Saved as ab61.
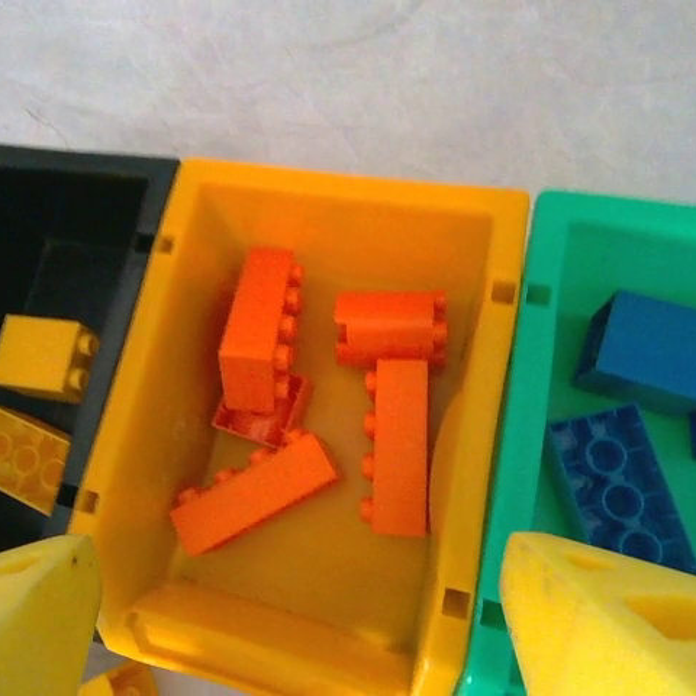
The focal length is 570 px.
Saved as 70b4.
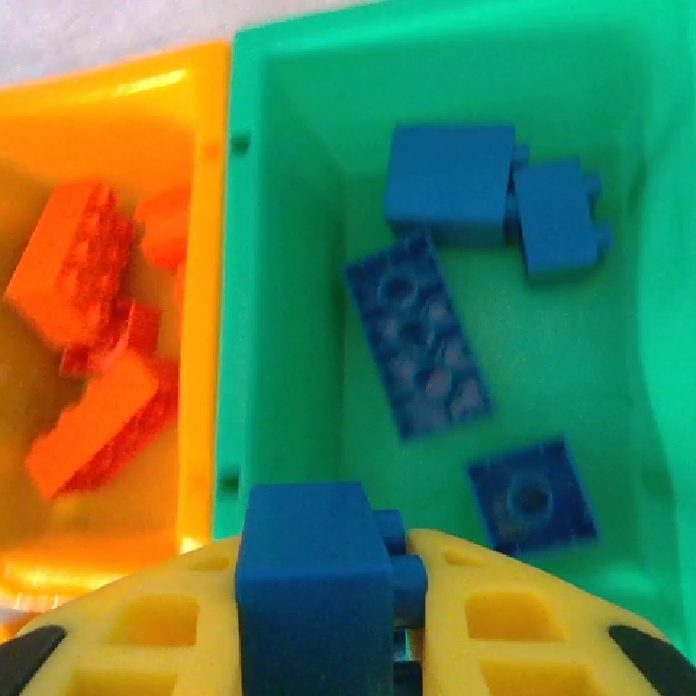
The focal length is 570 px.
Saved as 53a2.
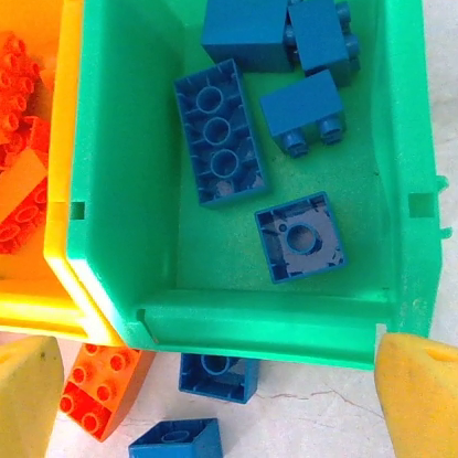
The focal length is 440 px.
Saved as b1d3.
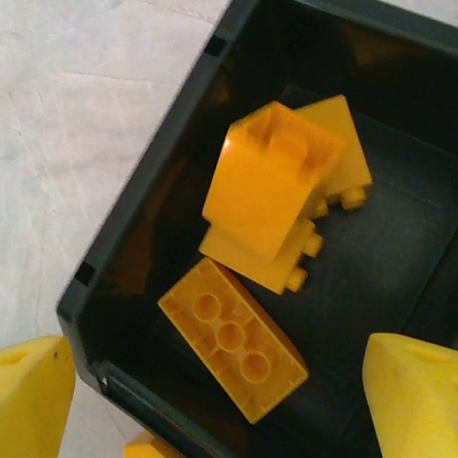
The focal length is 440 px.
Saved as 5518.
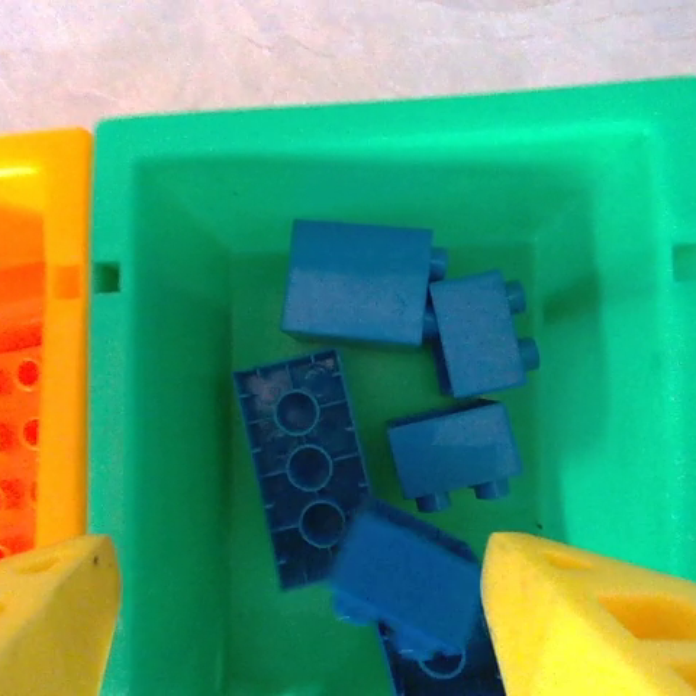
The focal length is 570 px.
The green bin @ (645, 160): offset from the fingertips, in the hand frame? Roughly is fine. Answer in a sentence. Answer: My fingers reach the green bin @ (645, 160) once I move 0.06 meters to the right, 0.06 meters up and 0.04 meters forward.
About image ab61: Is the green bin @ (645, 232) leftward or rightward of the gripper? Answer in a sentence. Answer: The green bin @ (645, 232) is positioned to the gripper's right.
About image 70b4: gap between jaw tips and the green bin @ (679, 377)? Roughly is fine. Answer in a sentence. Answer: Distance from the claw tips to the green bin @ (679, 377) is estimated at 0.10 meters.
